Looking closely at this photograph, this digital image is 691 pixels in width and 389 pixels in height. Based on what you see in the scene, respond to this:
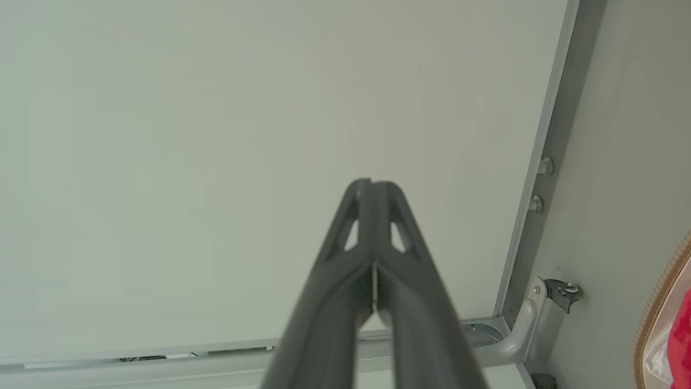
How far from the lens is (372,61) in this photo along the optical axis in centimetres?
74.9

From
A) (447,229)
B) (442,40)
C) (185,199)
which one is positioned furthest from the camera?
(447,229)

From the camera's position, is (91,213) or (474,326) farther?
(474,326)

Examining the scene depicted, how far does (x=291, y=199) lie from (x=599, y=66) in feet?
2.002

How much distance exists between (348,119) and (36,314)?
0.783 m

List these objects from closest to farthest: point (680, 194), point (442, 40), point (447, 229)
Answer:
point (680, 194) → point (442, 40) → point (447, 229)

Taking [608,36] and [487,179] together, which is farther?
[487,179]

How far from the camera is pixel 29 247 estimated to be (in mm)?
859

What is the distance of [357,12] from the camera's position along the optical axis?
0.704m

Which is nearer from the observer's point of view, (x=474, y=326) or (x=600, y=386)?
(x=600, y=386)

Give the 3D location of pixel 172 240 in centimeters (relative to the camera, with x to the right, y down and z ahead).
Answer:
(-33.4, 8.7, 88.4)

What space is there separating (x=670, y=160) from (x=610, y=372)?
16.22 inches

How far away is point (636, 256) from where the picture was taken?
71.7 cm

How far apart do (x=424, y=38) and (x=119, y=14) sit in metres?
0.465

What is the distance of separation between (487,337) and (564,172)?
46.5cm

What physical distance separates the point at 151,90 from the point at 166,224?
26.4cm

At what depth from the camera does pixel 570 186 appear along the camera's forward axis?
90.1cm

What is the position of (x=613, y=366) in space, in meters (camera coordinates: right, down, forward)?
(0.482, 0.309, 0.789)

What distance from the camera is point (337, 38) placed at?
2.375 feet

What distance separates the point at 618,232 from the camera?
0.759 m

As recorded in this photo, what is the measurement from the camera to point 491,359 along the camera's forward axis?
998mm

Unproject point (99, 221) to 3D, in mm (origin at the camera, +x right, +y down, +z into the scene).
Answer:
(-457, 50, 848)

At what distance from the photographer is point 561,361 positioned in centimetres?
97.7
